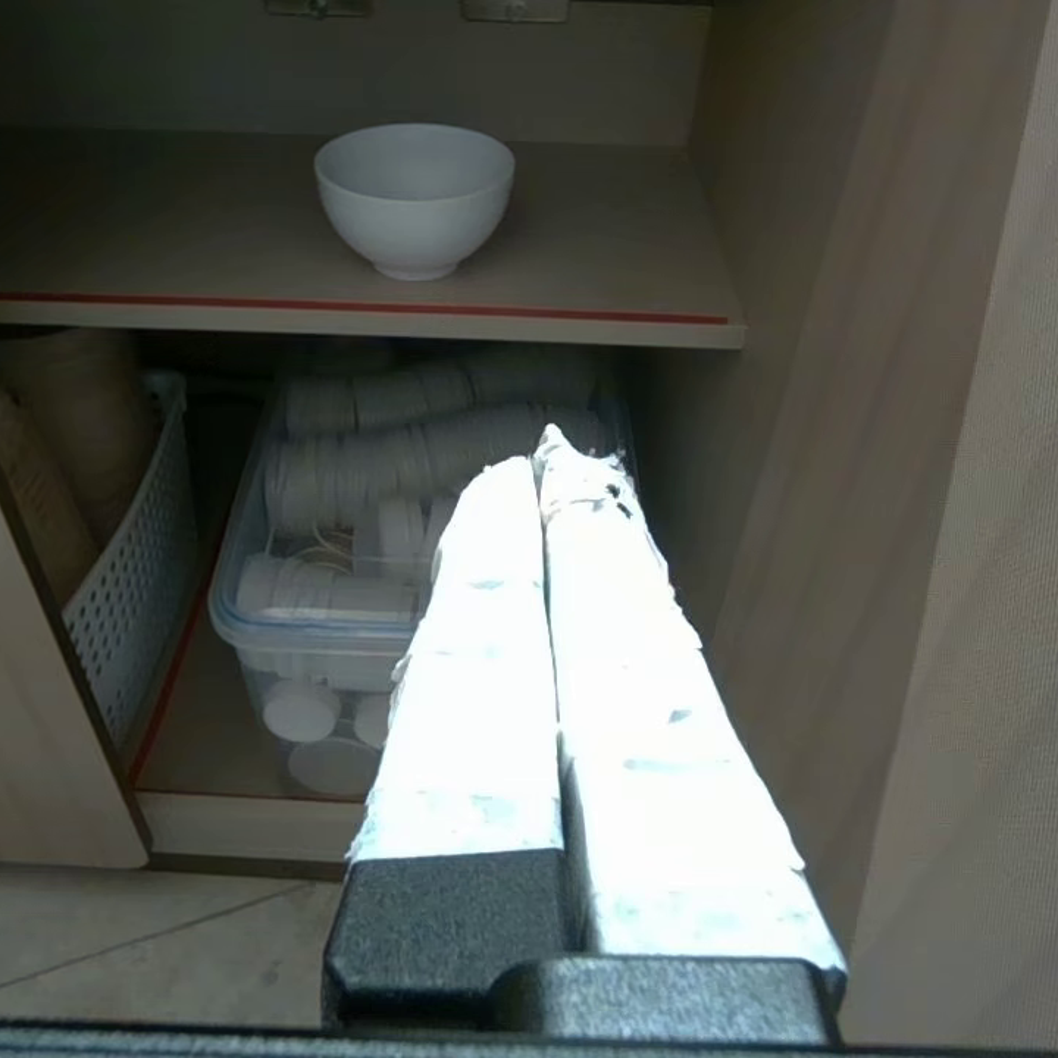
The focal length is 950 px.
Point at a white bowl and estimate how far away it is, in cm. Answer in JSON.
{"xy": [415, 178], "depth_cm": 60.1}
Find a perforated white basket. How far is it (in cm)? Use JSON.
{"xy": [127, 600], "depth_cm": 76.8}
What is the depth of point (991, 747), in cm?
29.3
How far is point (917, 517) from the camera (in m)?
0.333
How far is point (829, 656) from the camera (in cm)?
40.9
